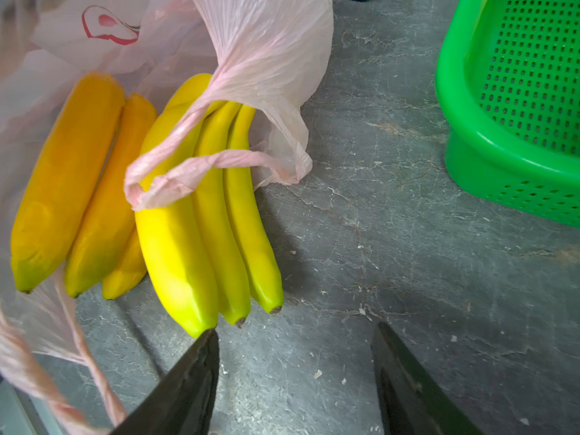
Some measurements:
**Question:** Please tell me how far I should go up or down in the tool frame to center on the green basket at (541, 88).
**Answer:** Up: 8.2 centimetres.

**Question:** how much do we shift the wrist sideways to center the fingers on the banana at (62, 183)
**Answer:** Left: 16.9 centimetres.

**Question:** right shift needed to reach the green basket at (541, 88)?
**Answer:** Yes.

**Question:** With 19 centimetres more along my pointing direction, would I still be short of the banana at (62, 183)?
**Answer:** No.

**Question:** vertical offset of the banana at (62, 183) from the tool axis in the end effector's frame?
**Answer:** Up: 2.5 centimetres.

